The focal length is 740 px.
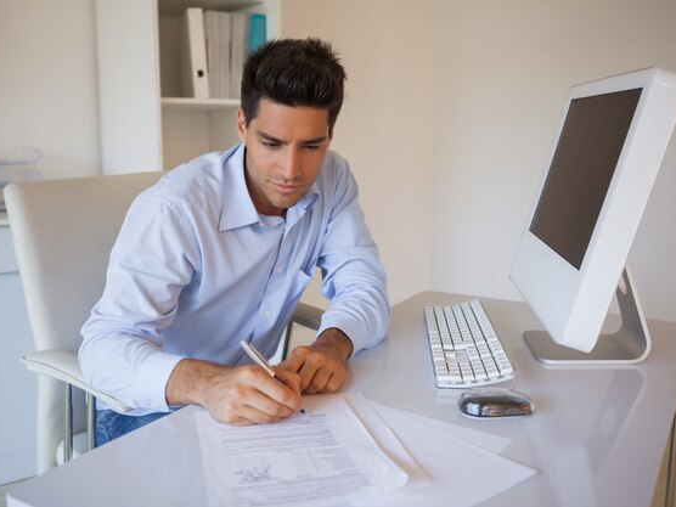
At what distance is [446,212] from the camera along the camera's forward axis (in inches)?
145

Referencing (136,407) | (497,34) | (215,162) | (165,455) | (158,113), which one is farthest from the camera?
(497,34)

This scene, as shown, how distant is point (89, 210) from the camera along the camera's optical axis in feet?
4.94

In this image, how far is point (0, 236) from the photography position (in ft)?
7.00

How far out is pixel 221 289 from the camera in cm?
144

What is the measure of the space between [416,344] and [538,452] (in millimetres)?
469

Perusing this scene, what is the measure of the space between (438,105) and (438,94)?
53 mm

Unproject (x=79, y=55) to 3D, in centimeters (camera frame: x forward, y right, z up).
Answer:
(257, -90, 69)

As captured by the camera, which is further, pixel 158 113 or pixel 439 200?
pixel 439 200

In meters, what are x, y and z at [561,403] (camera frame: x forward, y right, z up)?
(1.11, 0.33, -0.22)

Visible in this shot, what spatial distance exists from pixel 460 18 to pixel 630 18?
876 mm

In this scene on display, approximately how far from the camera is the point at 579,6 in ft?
9.84

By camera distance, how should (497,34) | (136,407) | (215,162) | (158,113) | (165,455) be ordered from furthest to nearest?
(497,34) → (158,113) → (215,162) → (136,407) → (165,455)

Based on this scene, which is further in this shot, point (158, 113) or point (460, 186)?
point (460, 186)

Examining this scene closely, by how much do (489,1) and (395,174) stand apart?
0.89 m

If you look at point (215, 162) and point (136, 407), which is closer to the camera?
point (136, 407)

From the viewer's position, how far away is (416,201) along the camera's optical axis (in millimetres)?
3690

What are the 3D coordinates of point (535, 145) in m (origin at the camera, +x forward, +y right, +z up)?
(3.24, 0.86, 0.47)

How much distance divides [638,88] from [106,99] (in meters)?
1.97

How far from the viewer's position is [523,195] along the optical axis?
3.32 metres

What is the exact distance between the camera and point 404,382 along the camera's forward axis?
1179 millimetres

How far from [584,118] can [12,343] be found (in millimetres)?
1764

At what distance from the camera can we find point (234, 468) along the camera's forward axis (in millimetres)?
856
